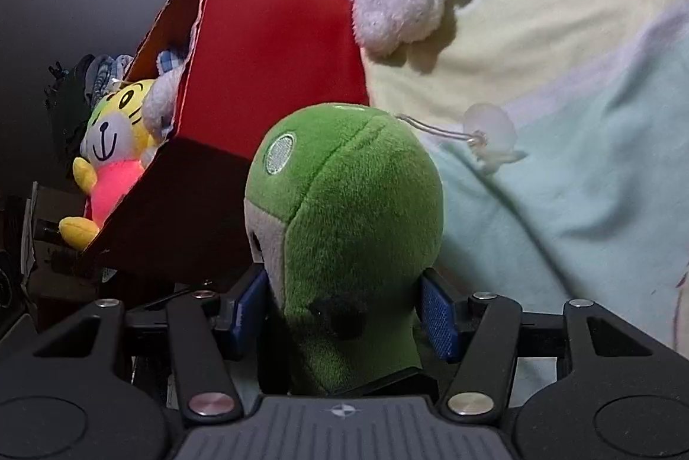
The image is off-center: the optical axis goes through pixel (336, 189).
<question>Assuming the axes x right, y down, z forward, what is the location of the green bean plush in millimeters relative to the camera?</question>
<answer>(-1, 6, 122)</answer>
